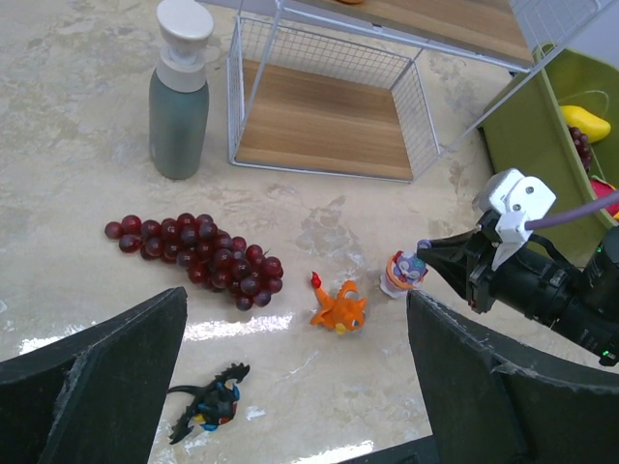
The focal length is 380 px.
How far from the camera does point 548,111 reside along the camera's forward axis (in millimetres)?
582

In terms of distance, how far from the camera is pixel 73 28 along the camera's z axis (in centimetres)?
51.2

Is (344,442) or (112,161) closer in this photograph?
(344,442)

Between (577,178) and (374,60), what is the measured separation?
400 mm

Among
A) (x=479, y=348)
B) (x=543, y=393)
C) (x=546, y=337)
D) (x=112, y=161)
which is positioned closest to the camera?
(x=543, y=393)

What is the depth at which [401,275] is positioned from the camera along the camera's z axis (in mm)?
483

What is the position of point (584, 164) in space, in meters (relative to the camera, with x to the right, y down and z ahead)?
(0.507, -0.132, 0.702)

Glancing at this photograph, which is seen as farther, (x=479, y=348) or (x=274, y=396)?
(x=274, y=396)

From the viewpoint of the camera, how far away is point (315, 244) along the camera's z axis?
51.8 centimetres

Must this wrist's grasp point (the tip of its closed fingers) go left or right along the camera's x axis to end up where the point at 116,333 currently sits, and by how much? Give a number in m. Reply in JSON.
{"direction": "left", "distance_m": 0.042}

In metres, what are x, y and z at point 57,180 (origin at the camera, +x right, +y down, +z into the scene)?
(-0.295, -0.063, 0.427)

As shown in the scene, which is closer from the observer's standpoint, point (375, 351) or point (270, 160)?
point (375, 351)

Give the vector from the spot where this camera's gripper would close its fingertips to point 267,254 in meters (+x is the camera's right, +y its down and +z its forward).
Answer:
(-0.054, 0.001, 0.337)

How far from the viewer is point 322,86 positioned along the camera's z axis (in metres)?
0.624

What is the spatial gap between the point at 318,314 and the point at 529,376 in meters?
0.394

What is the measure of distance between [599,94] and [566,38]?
0.466 meters

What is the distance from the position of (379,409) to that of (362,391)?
0.030 meters

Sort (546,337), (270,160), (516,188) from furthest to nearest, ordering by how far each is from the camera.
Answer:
(546,337) > (270,160) > (516,188)

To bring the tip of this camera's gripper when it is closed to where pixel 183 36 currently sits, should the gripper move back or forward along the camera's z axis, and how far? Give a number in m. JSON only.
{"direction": "forward", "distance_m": 0.163}

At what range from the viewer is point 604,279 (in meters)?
0.268

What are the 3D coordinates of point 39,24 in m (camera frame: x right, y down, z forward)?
(-0.367, -0.279, 0.496)

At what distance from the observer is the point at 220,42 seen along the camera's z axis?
0.599m

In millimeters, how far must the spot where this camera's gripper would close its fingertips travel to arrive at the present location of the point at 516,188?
225

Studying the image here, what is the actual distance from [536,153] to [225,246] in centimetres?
51.4

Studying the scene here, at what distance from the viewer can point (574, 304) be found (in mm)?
309

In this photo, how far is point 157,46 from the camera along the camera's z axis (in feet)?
1.805

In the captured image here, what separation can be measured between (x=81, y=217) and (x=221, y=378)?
0.239 m
